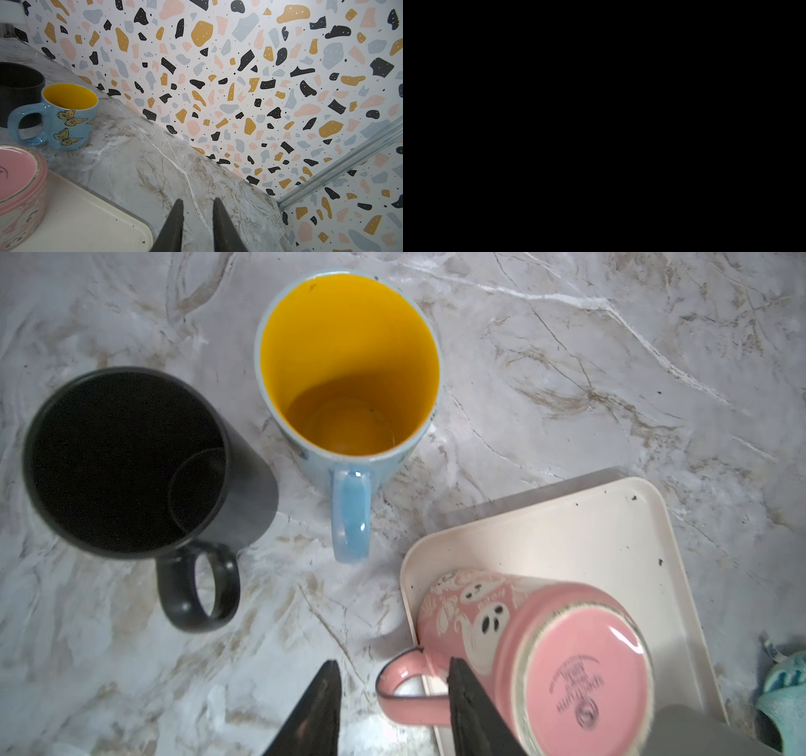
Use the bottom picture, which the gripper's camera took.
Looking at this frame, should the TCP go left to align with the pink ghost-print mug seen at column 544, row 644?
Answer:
no
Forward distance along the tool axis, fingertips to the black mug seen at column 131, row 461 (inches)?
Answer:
About 4.0in.
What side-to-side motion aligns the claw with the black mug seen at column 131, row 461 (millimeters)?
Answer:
About 154mm left, I think.
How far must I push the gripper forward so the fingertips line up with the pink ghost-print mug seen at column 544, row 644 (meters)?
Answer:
0.026m.
